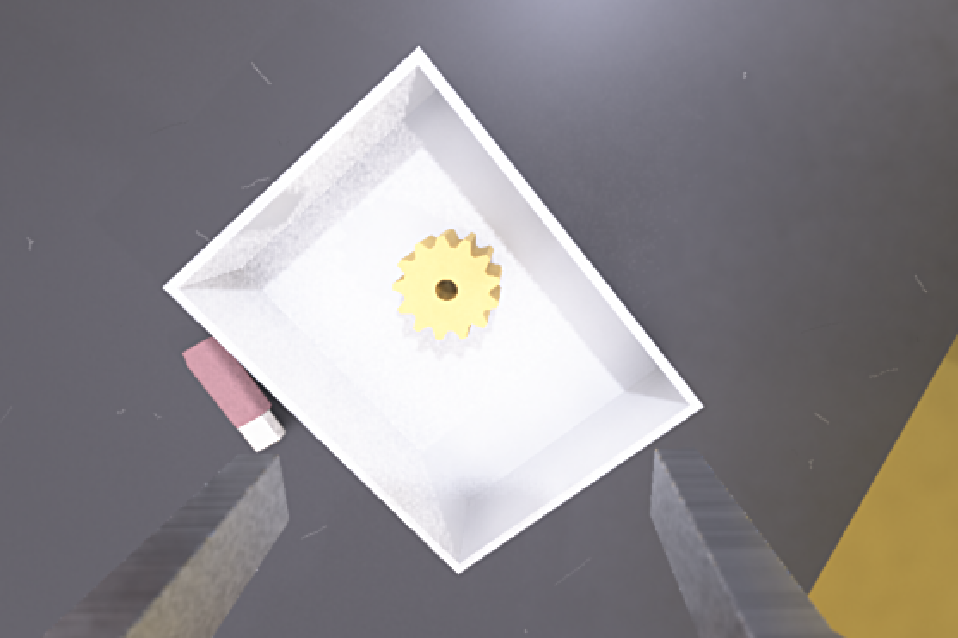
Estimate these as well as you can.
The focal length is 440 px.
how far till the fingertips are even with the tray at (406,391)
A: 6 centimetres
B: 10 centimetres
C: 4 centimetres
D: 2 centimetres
B

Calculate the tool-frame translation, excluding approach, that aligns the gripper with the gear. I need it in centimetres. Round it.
left: 2 centimetres / up: 2 centimetres

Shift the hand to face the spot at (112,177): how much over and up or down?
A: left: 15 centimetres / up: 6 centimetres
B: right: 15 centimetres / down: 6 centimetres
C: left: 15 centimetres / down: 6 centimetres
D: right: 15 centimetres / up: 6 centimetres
A

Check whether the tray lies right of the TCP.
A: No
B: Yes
A

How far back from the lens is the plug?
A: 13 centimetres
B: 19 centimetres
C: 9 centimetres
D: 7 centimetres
B

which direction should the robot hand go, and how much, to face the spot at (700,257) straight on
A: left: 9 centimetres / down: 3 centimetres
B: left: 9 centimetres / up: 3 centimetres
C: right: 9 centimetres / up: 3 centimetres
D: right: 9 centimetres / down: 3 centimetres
C

